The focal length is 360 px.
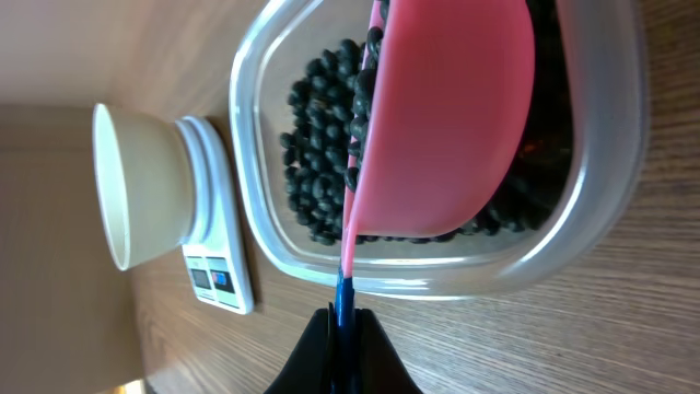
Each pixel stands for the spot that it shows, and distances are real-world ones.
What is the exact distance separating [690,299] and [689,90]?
2.63 inches

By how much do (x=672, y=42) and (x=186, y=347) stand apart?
0.697 m

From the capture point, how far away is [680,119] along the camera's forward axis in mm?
111

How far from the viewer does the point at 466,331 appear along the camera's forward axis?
18.0 centimetres

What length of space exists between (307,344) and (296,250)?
96mm

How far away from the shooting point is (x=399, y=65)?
0.081 meters

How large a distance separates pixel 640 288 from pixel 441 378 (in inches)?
4.40

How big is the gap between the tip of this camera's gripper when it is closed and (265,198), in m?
0.104

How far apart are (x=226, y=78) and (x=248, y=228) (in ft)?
0.504

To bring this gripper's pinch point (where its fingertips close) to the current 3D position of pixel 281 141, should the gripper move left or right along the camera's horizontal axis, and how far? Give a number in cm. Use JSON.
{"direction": "left", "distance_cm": 3.3}

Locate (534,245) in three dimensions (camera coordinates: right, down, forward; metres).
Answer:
(0.043, 0.011, 0.080)

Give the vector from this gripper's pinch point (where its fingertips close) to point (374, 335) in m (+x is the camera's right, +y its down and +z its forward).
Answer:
(0.006, -0.005, -0.019)

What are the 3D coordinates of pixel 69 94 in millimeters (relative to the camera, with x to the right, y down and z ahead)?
(-699, -257, 886)

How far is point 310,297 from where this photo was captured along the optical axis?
0.288 meters

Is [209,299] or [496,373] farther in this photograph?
[209,299]

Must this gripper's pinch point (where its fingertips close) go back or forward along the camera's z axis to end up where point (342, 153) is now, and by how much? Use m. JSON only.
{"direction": "forward", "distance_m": 0.052}

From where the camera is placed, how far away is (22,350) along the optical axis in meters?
0.855

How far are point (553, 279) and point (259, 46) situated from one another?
16.4 cm

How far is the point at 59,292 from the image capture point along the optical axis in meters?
0.912

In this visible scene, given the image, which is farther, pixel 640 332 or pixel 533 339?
pixel 533 339

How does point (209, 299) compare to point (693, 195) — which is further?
point (209, 299)

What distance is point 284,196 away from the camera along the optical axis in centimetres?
18.7

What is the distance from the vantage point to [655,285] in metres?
0.121

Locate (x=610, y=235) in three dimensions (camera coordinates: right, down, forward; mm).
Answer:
(97, 14, 129)

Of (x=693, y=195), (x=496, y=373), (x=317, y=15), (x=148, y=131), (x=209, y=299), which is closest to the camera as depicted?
(x=693, y=195)

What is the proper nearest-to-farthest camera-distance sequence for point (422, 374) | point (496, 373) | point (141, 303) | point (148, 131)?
point (496, 373) < point (422, 374) < point (148, 131) < point (141, 303)

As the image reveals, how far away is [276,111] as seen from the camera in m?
0.188
